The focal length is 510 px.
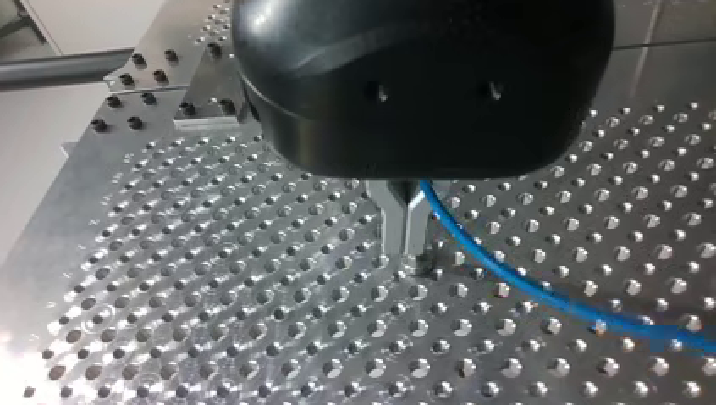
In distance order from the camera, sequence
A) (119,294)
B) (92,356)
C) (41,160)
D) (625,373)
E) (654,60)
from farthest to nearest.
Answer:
(41,160), (654,60), (119,294), (92,356), (625,373)

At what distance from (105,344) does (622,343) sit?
0.25 m

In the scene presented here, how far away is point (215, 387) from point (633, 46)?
35.2 cm

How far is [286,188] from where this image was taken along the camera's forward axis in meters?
0.33

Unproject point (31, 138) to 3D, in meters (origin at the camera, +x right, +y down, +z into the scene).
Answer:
(-1.044, -0.205, 1.669)

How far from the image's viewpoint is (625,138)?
30.9 cm

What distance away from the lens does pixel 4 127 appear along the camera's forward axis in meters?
1.73

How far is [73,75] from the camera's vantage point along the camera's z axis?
540 millimetres

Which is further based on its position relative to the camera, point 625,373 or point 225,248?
point 225,248

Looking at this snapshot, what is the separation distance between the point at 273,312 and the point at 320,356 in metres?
0.04

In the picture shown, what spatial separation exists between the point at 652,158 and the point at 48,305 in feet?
1.15

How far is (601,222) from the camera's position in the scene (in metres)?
0.27

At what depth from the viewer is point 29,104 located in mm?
1800

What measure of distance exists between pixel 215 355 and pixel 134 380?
40 millimetres

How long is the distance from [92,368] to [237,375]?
0.255 ft

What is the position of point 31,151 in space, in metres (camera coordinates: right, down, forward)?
(-1.016, -0.157, 1.624)

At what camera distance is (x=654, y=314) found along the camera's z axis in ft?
0.76

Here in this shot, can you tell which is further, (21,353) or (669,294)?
(21,353)

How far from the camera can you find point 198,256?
0.973 feet

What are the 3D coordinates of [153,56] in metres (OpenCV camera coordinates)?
(-0.180, -0.128, 0.461)

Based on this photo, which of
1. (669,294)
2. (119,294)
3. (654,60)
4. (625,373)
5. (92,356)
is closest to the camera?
(625,373)

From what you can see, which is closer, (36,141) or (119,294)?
(119,294)

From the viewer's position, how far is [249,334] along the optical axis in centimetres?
25.7
